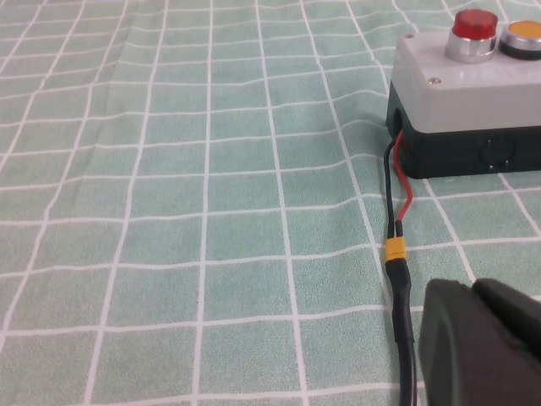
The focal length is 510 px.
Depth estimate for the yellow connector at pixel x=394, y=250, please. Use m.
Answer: 0.281 m.
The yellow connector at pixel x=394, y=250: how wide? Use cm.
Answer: 1.1 cm.
